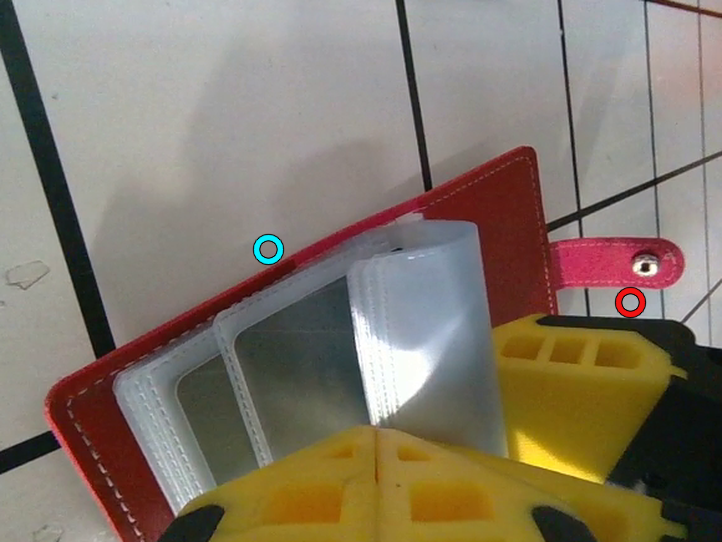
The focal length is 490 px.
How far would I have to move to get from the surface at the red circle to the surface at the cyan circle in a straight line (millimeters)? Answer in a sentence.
The distance from the surface at the red circle to the surface at the cyan circle is 225 millimetres.

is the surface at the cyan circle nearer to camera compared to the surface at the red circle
yes

